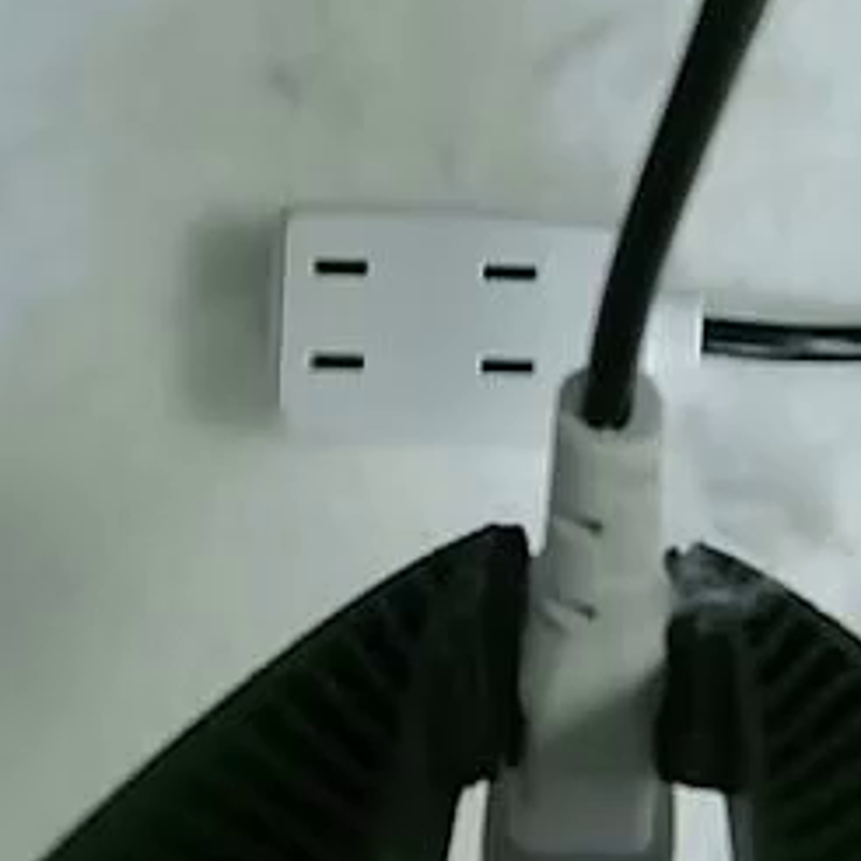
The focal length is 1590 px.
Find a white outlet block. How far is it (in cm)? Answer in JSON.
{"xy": [442, 316], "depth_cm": 22.3}
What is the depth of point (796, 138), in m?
0.227
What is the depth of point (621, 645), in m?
0.127
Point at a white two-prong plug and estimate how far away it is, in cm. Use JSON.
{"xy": [575, 757], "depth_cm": 12.8}
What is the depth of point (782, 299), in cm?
22.5
